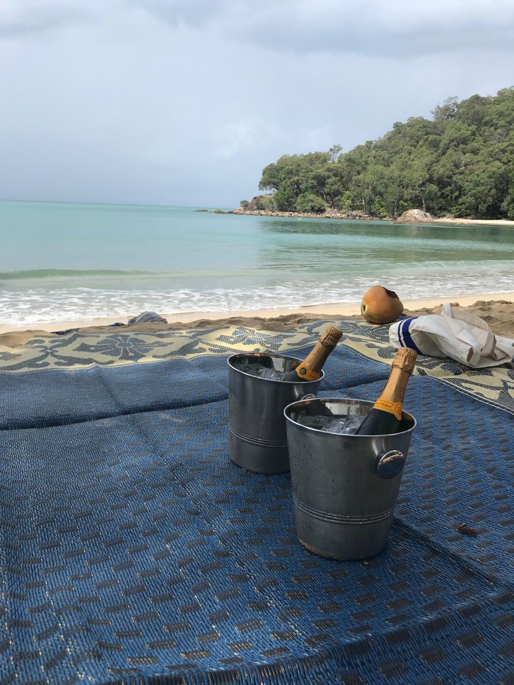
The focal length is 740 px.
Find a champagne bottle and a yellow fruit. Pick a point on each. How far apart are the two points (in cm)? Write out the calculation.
Champagne bottle: pixel (391, 397), depth ≈ 109.6 cm
Yellow fruit: pixel (380, 305), depth ≈ 284.7 cm
Gap in the image plane ≈ 35.6 cm
Depth gap = 284.7 − 109.6 = 175.1 cm
Straight-line distance = √(gap in the image plane² + depth gap²) = √(35.6² + 175.1²) = 178.7 cm
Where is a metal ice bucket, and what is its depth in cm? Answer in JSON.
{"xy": [344, 480], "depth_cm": 107.0}
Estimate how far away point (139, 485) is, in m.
1.342
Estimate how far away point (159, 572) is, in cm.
109.1
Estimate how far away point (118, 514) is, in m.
1.243
